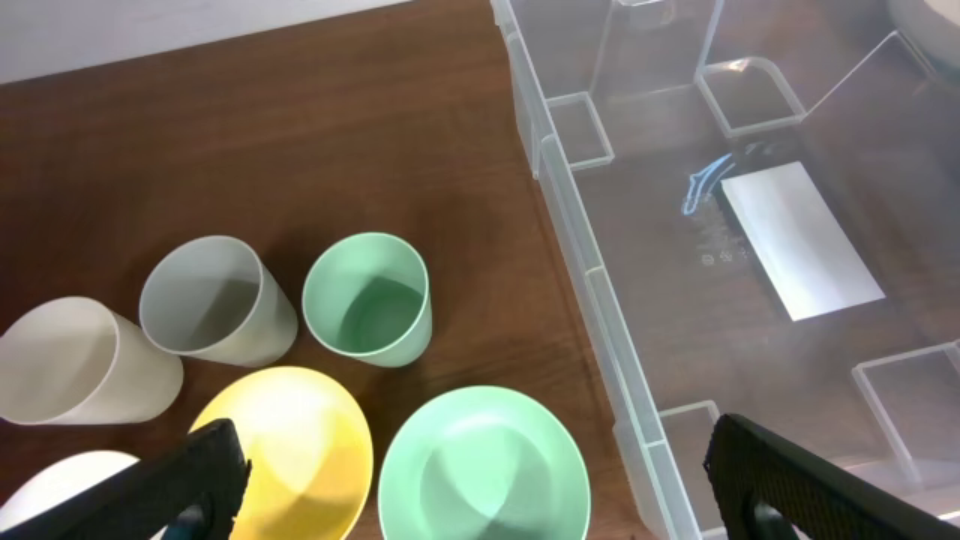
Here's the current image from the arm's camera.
Should someone push the cup leftward, as the camera sees it, to bring it within the gripper's reach?
no
Does the right half of the photo contain more or less of the container at (x=705, y=107) than the left half?
more
